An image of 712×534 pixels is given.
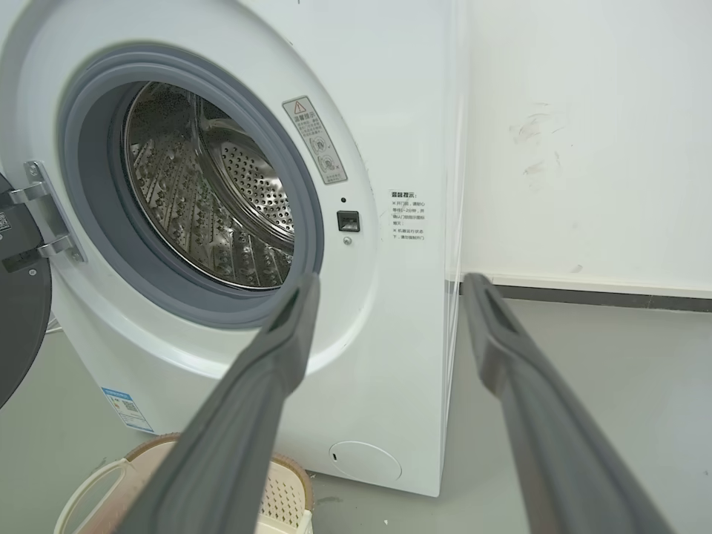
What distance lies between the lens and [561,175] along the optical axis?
81.5cm

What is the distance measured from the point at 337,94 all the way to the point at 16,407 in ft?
3.463

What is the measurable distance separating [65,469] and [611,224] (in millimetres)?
1272

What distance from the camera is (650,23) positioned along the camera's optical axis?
626mm

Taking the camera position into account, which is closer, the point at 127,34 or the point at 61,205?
the point at 127,34

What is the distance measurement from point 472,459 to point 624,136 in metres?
0.737

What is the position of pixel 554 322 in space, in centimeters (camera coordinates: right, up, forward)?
(51.3, -14.5, 90.7)

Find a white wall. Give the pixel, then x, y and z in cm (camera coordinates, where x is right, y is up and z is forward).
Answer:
(618,147), at (57.7, 26.4, 74.9)

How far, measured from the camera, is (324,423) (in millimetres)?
536

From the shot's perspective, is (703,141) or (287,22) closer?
(287,22)

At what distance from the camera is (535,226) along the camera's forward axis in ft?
2.927

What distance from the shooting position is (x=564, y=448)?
6.1cm

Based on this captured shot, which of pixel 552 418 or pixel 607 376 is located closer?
pixel 552 418

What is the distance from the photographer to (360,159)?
334 mm

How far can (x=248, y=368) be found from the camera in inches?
3.14

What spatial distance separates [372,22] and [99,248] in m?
0.464

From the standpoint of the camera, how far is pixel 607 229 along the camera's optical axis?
83.6 centimetres

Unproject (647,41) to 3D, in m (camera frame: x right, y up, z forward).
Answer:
(0.566, 0.440, 0.640)
